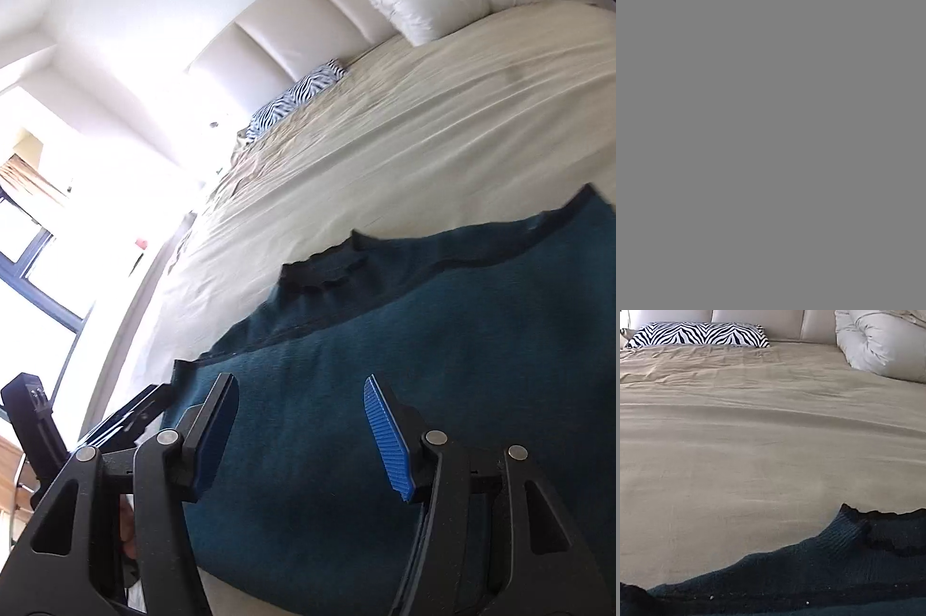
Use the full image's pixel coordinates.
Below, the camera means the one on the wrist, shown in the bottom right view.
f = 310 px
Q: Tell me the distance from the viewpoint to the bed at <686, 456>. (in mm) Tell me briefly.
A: From the lens, the bed at <686, 456> is about 353 mm away.
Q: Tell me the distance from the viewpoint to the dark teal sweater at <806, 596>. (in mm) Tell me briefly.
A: From the lens, the dark teal sweater at <806, 596> is about 183 mm away.
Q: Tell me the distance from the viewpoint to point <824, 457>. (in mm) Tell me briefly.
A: From the lens, point <824, 457> is about 396 mm away.
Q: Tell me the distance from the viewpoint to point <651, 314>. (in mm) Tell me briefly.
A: From the lens, point <651, 314> is about 1393 mm away.
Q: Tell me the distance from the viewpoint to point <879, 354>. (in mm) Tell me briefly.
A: From the lens, point <879, 354> is about 1050 mm away.
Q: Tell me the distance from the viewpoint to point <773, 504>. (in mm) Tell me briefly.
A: From the lens, point <773, 504> is about 290 mm away.
